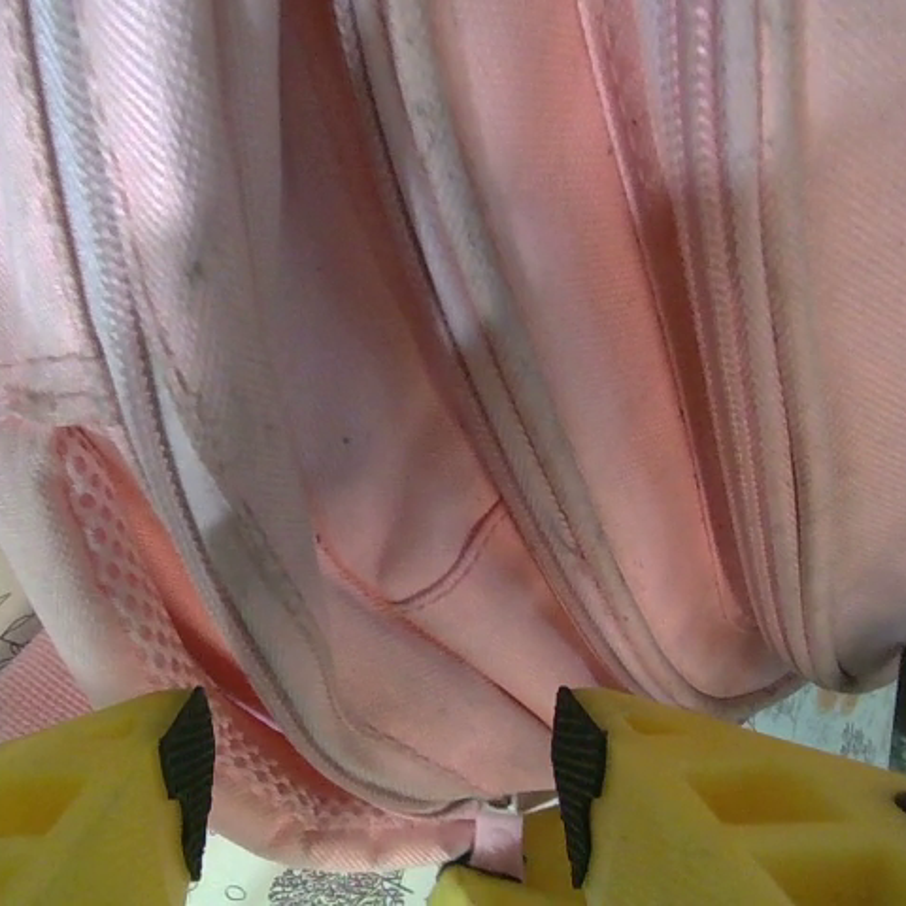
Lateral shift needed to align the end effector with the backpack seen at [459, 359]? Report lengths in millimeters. 11 millimeters to the right.
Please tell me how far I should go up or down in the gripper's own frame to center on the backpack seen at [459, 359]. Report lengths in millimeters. Shift 36 millimeters up.
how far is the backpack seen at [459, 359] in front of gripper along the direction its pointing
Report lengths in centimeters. It's 3.7 centimeters.
